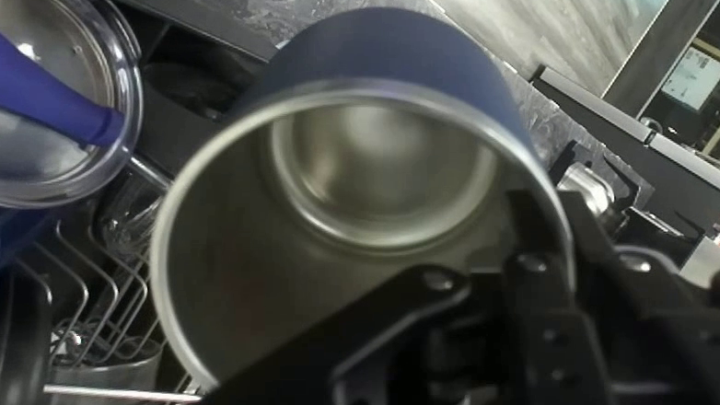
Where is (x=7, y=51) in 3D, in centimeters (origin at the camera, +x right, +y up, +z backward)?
(-11.7, 5.1, -23.5)

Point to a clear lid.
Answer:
[7, 74]

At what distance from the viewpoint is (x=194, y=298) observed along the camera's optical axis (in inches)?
6.53

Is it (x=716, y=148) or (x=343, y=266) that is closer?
(x=343, y=266)

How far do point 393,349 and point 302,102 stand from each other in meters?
0.050

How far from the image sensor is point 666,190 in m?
3.221

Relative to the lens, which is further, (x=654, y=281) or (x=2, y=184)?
(x=2, y=184)

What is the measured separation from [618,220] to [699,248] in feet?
0.790

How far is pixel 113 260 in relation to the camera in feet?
1.421

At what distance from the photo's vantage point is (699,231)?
1.439m

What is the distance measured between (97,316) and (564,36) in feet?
10.773

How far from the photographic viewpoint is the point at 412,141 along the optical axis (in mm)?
219

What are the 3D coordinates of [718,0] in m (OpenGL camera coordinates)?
(2.571, 1.447, -4.544)

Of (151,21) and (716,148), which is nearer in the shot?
(151,21)

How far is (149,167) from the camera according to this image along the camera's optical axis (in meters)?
0.281

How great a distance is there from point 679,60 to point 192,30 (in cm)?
507.7

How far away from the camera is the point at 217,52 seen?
0.297 meters

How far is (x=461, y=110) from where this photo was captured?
0.423ft
